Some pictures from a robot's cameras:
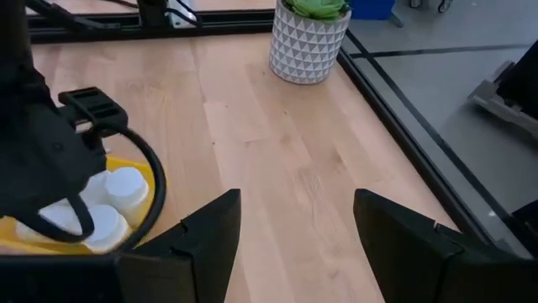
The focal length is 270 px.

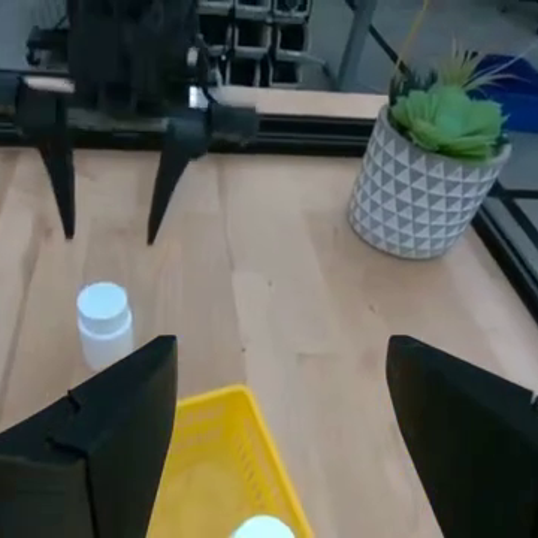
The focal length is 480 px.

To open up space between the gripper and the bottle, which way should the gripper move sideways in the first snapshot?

Right.

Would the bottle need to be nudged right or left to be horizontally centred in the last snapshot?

Right.

